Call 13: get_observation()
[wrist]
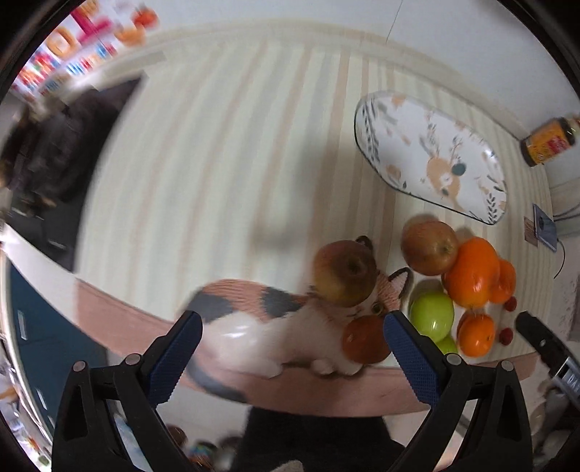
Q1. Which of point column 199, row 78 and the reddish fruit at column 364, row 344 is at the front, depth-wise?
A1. The closer one is the reddish fruit at column 364, row 344.

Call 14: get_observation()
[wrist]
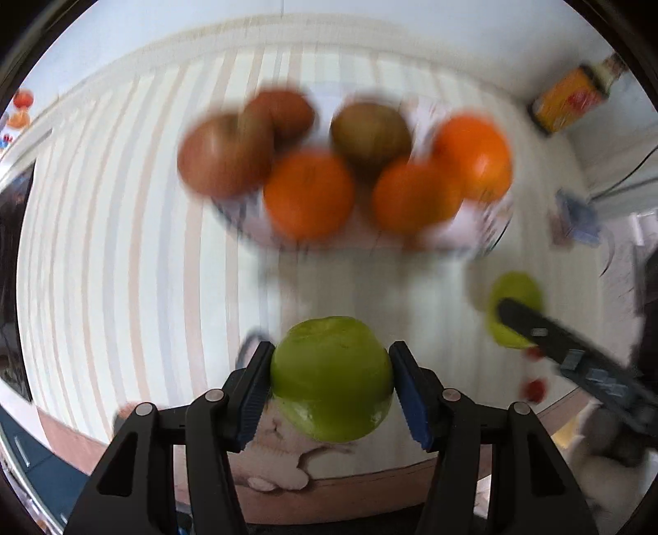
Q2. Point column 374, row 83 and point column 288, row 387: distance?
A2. I'd say 303 mm.

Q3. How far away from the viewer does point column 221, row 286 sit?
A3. Approximately 191 mm.

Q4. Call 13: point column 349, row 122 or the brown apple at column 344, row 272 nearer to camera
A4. That's the brown apple at column 344, row 272.

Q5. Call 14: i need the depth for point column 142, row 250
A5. 182 mm.

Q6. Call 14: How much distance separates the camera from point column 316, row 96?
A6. I'd estimate 186 mm.

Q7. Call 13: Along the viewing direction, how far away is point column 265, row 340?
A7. It's 230 mm away.

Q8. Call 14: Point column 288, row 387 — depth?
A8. Looks like 97 mm.

